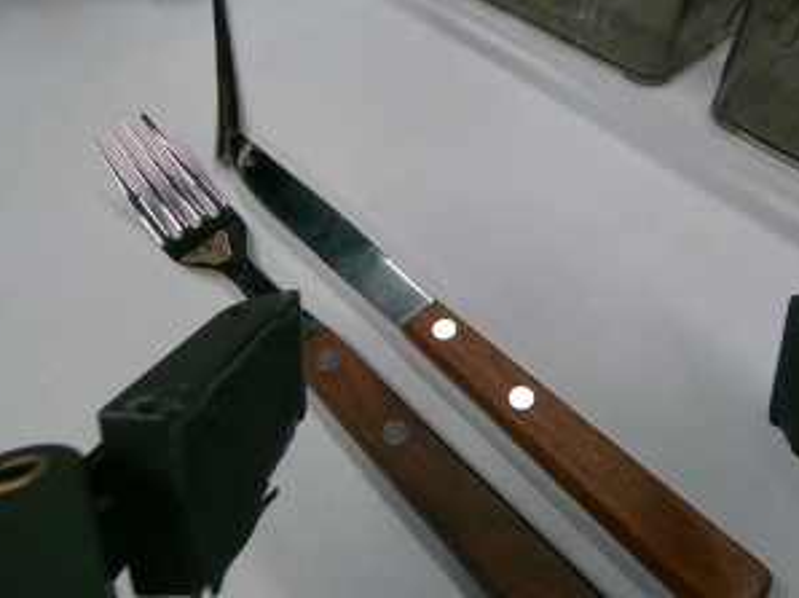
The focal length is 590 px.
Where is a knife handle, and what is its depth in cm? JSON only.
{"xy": [695, 559], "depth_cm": 11.3}
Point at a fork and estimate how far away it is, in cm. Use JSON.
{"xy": [516, 567], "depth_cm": 11.3}
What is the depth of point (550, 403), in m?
0.14
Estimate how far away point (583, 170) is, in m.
0.19
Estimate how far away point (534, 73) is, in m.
0.23
